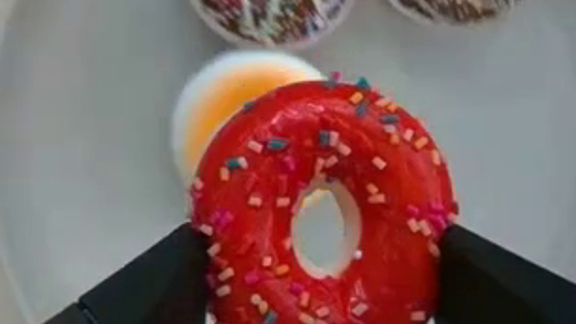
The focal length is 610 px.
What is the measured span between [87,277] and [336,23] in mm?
102

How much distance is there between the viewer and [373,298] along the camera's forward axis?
0.097m

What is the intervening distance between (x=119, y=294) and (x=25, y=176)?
0.105m

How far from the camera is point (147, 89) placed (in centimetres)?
17.9

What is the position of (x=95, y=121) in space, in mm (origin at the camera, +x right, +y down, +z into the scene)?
(-57, -12, 178)

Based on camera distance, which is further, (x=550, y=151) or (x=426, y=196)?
(x=550, y=151)

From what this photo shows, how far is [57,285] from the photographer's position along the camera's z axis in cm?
17.0

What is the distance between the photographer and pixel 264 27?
0.549 feet

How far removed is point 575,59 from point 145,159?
0.429ft

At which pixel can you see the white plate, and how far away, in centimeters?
[554,174], 18.9 centimeters

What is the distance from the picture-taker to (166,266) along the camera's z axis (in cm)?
8.5

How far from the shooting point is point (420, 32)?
0.601ft

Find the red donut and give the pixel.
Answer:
(320, 230)

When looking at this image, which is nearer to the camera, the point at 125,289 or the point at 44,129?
the point at 125,289

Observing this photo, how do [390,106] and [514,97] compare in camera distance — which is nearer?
[390,106]

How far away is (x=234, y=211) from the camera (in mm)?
96

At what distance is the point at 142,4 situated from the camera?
174 mm

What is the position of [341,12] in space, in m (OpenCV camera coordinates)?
(0.015, -0.042, 0.170)
